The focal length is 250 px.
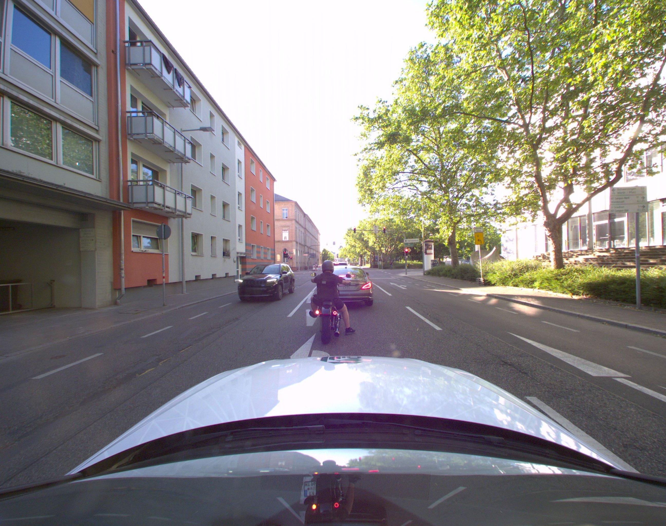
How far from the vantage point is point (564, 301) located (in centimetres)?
882

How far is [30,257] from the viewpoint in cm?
911

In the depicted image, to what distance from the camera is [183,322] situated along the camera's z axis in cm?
700

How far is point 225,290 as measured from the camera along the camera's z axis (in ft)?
49.5

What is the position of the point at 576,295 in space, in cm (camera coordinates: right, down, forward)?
(895, 126, 932)

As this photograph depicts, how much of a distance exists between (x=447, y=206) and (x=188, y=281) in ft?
59.3

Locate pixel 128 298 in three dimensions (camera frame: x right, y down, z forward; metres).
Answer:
(-8.51, 1.49, 10.14)

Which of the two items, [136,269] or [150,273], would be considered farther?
[150,273]

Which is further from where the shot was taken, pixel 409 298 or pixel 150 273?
pixel 150 273

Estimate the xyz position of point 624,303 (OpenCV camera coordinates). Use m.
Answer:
(8.87, 1.29, 7.71)

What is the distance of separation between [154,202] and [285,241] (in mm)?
38659

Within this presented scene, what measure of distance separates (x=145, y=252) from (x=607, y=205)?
16591 mm

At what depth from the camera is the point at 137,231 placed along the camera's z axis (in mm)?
10867

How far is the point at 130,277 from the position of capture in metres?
10.1

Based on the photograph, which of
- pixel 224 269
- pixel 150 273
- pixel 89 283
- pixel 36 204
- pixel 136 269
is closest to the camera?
pixel 36 204

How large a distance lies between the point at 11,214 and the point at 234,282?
532 inches

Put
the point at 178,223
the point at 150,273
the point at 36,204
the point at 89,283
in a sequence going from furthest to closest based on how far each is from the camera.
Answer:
the point at 178,223 > the point at 150,273 > the point at 89,283 > the point at 36,204

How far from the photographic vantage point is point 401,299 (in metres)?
10.2

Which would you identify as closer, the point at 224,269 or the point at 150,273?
the point at 150,273

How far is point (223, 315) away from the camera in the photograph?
799 cm

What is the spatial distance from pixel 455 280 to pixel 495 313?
11715mm

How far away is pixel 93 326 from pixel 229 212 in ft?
44.7

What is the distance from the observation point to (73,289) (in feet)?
29.7
